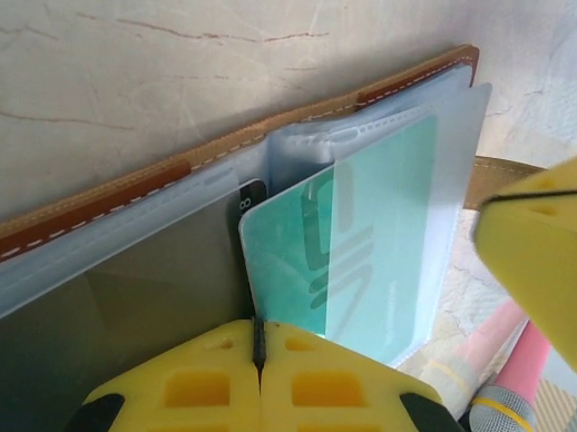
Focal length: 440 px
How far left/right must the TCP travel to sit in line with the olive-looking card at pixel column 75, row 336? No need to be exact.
With respect to the gripper tips, the lateral displacement of the olive-looking card at pixel column 75, row 336 is 3 centimeters to the left.
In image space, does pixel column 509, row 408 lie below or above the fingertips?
In the image, pixel column 509, row 408 is below the fingertips.
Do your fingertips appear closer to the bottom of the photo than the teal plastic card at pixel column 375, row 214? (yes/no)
Yes.
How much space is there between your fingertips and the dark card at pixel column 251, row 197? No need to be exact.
Measured from the fingertips, the dark card at pixel column 251, row 197 is 4 centimeters away.
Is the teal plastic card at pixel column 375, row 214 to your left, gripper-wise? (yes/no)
no
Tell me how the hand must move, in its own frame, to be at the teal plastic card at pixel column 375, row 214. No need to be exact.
The fingertips will meet the teal plastic card at pixel column 375, row 214 after a gripper-frame move of 3 centimeters to the right, 2 centimeters up and 2 centimeters forward.
